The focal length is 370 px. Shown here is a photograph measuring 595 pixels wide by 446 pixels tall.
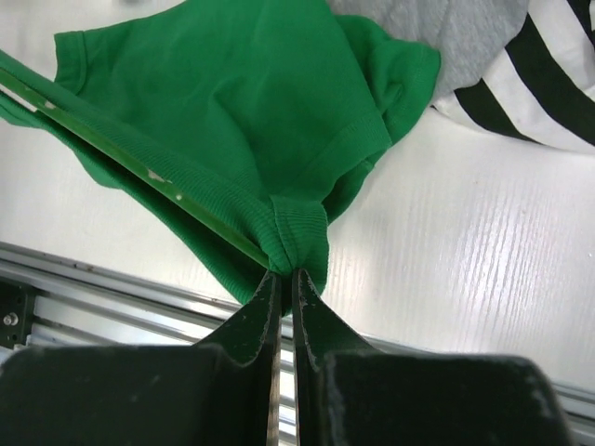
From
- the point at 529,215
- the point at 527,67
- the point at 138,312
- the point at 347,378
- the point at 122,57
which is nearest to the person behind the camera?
the point at 347,378

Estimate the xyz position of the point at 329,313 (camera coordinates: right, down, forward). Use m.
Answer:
(0.009, 0.023, 0.097)

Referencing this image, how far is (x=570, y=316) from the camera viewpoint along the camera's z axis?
0.250m

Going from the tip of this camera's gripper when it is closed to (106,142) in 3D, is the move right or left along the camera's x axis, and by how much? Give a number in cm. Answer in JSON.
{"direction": "left", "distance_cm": 8.8}

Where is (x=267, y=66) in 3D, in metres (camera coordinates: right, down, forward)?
(-0.021, -0.111, 0.253)

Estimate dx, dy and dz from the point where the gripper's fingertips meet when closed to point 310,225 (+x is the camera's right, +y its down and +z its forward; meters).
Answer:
(0.009, -0.020, 0.007)

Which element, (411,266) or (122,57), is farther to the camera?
(122,57)

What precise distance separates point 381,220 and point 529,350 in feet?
0.458

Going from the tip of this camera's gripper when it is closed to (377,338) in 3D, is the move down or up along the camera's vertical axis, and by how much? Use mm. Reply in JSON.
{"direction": "down", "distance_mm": 69}

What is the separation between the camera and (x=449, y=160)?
0.269 m

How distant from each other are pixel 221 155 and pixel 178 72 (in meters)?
0.099

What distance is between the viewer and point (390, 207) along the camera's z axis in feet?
0.924

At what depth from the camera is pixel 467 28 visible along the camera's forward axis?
22.6 centimetres

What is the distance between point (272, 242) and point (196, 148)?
14.2 cm

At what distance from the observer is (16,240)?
0.392m

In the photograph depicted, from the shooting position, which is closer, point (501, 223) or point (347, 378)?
point (347, 378)

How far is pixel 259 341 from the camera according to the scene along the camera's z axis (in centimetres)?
7.8

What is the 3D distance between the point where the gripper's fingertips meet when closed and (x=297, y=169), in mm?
120

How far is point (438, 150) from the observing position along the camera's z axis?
0.888 feet

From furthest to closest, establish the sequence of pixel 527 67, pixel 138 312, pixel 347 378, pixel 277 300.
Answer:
pixel 138 312, pixel 527 67, pixel 277 300, pixel 347 378

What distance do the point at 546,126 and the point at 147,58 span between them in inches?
12.08

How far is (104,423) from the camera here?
1.19 inches

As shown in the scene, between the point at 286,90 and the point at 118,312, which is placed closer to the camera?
the point at 286,90

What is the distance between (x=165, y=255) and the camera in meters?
0.340

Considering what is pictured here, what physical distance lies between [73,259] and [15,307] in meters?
0.085

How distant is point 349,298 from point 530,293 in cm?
13.0

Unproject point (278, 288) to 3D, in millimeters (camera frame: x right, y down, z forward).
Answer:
(-6, 20, 119)
